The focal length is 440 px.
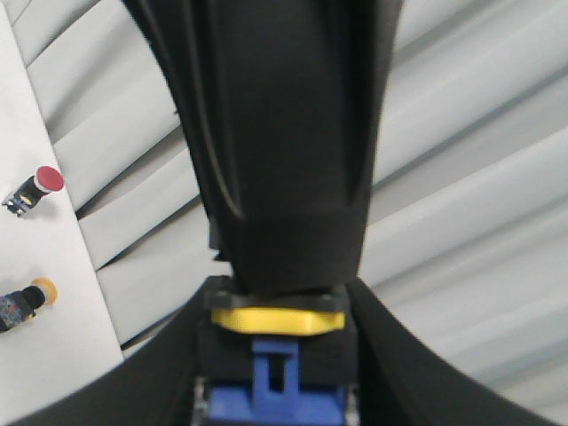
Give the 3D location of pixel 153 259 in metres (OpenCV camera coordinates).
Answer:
(-0.186, 0.083, 0.638)

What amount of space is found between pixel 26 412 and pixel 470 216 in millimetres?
531

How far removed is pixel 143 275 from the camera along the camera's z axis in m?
0.64

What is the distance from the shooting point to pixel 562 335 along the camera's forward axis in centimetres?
43.1

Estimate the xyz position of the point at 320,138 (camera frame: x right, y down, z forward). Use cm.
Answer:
(0.7, -1.1, 7.7)

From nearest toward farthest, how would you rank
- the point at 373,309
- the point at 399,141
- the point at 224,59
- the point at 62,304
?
the point at 224,59 < the point at 373,309 < the point at 399,141 < the point at 62,304

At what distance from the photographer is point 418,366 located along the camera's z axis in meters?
0.07

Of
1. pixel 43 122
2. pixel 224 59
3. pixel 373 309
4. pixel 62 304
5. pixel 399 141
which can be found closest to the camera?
pixel 224 59

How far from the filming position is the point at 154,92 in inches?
25.25

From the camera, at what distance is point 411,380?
6.9 centimetres

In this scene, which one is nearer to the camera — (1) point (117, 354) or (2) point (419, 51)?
(2) point (419, 51)

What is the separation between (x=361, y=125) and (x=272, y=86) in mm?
17

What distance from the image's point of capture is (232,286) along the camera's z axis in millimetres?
88

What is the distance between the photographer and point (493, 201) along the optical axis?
1.481 ft

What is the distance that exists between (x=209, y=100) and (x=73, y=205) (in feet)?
2.38

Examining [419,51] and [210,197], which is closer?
[210,197]

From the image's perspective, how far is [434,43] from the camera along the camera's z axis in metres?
0.50

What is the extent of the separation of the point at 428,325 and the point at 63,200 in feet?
1.88

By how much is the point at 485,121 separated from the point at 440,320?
23.4 centimetres

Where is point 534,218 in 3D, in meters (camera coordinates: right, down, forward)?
(0.274, 0.017, 0.475)

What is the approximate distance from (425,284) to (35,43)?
76.3cm

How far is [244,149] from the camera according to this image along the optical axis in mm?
75

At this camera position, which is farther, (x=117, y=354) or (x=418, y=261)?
(x=117, y=354)
